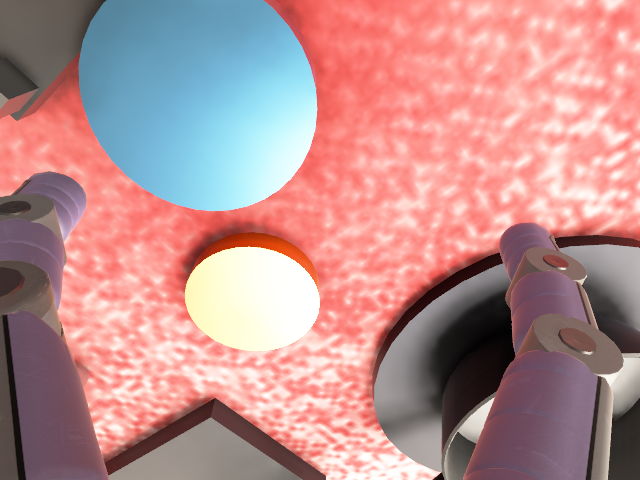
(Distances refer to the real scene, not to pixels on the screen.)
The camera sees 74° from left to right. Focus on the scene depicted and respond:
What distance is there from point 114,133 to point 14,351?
0.122 m

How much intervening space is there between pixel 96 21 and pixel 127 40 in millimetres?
11

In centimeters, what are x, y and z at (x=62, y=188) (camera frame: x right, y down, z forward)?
(-7.4, -1.5, 12.1)

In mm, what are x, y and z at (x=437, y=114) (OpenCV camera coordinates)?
(56, -60, 200)

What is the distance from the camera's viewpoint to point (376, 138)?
0.675 ft

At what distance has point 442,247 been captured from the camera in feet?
0.786

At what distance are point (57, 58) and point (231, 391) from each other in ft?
0.747

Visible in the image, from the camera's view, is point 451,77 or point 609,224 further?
point 609,224

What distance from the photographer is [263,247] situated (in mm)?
221

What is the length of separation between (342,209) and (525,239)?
0.364ft

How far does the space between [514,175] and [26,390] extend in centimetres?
21.9

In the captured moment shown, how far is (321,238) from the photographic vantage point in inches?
9.26

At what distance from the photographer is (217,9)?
14.5 cm

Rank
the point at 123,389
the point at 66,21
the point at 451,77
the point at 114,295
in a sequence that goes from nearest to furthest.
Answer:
the point at 66,21
the point at 451,77
the point at 114,295
the point at 123,389

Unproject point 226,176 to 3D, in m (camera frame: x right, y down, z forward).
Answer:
(-0.039, -0.027, 0.178)

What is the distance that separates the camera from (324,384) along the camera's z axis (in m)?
0.298

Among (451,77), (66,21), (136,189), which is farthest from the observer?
(136,189)

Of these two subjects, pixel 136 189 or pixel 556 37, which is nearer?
pixel 556 37

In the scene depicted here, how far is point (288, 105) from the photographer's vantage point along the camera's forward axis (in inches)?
6.40

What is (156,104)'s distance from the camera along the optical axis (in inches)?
6.37

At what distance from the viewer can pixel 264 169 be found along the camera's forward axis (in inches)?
6.94

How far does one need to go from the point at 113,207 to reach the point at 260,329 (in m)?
0.106

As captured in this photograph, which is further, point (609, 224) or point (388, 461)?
point (388, 461)
